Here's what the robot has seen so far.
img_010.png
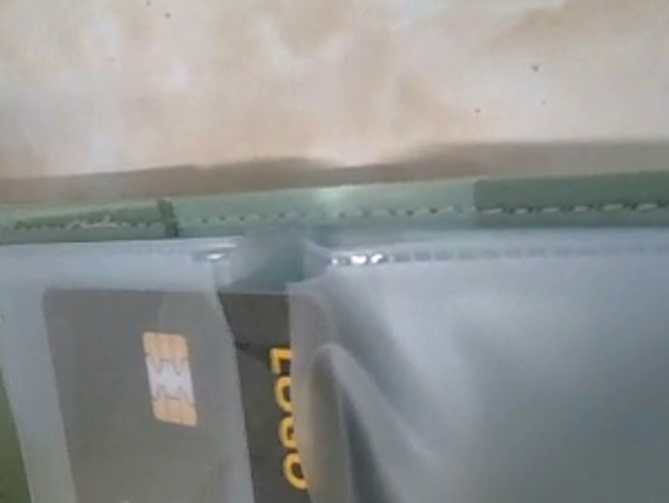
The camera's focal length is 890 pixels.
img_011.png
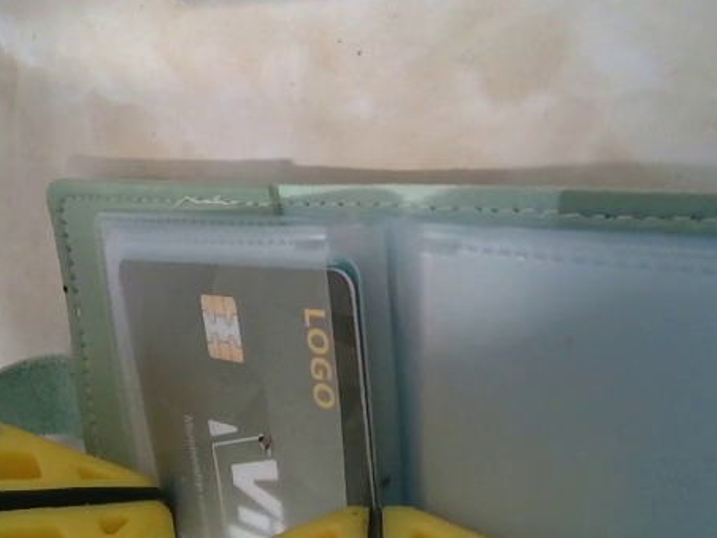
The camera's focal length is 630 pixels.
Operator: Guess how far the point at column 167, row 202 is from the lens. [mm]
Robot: 114 millimetres.
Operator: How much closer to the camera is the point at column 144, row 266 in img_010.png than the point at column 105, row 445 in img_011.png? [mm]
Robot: 24 millimetres.
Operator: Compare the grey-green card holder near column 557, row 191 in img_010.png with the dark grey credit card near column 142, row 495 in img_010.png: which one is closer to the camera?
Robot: The grey-green card holder.
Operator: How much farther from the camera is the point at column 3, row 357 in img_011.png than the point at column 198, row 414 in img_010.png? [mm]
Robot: 56 millimetres.
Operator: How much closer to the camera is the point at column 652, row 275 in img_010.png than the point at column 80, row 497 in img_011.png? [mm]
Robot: 38 millimetres.
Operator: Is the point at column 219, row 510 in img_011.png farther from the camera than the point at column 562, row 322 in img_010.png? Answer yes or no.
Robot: Yes.
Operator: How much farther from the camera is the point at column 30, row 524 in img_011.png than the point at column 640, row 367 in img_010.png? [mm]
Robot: 24 millimetres.
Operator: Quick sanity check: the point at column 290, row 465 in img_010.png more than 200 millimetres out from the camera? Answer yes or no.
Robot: No.
